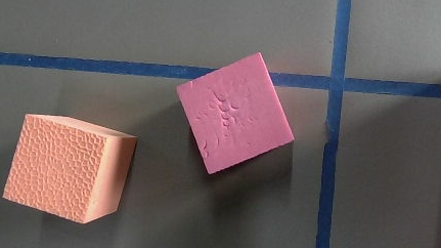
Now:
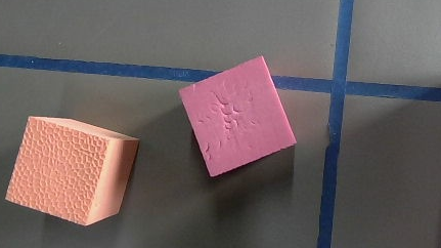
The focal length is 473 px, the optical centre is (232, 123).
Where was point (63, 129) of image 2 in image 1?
[61, 127]
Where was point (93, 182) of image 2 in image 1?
[91, 180]
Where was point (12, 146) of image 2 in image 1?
[10, 144]
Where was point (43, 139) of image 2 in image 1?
[40, 137]
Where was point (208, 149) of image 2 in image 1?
[205, 146]
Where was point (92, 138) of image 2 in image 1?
[89, 136]
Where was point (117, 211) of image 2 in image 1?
[115, 209]
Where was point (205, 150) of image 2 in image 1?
[202, 147]
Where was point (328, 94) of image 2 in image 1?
[327, 91]
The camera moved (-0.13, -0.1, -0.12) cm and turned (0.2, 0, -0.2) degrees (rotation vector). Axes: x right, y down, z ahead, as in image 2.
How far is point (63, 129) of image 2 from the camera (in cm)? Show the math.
Match in image 1: (61, 127)
Lens distortion: small
Corrected for the turn = (61, 127) rotated by (-0.2, 0, 0.2) degrees = (61, 128)
Parallax in x = 61 - 63 = -2 px, too small to triangulate
Estimated depth ≈ 31.6 cm
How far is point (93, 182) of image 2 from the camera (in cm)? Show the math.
Match in image 1: (91, 180)
Lens distortion: small
Corrected for the turn = (91, 180) rotated by (-0.2, 0, 0.2) degrees = (91, 181)
Parallax in x = 91 - 93 = -2 px, too small to triangulate
Estimated depth ≈ 31.3 cm
